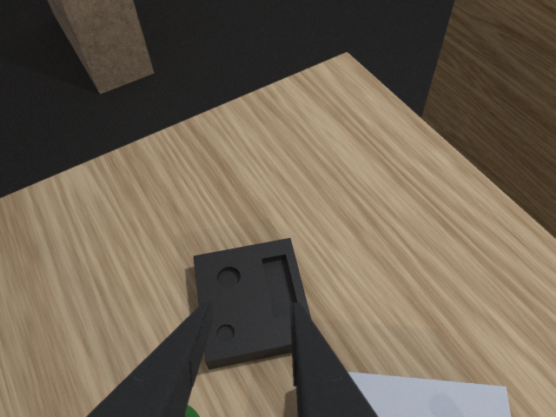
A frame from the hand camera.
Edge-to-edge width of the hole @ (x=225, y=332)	17 mm
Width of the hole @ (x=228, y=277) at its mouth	24 mm
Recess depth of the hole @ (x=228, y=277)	7 mm
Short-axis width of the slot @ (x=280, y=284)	26 mm
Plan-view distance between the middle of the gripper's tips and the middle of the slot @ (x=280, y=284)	159 mm
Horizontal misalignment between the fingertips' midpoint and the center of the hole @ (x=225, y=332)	119 mm
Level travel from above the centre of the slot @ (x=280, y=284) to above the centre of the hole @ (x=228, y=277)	54 mm
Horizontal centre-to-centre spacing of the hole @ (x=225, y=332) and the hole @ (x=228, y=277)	60 mm
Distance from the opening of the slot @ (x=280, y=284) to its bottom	10 mm
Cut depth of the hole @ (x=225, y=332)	4 mm
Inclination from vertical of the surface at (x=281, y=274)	90 degrees
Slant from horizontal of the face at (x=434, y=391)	0 degrees
